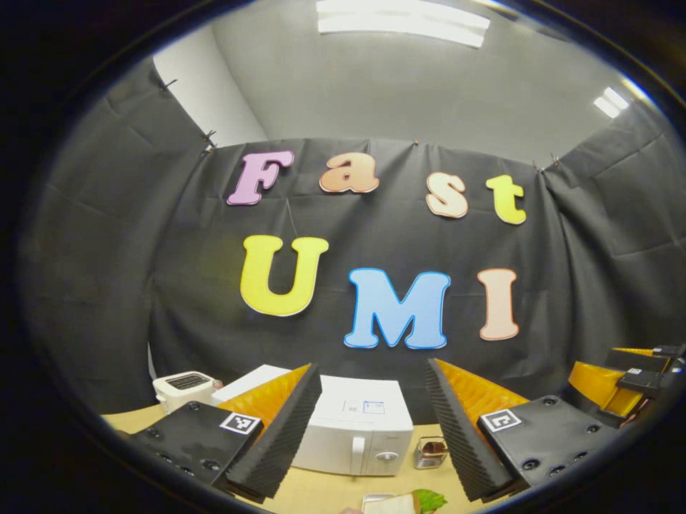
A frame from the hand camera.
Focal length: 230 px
Estimate the real-world distance between the white microwave oven seen at (x=358, y=432) and the surface at (x=459, y=271). Measure in cm. Digits only. 69.8
What's the depth to the white microwave oven seen at (x=358, y=432) in cm? Digits only. 32.6
How far is the surface at (x=323, y=131) beyond the surface at (x=395, y=215) as seen from the camera in cm? Digits only. 135.8
Estimate how far from the lens the surface at (x=286, y=285) is. Measure in cm. Digits only. 81.5
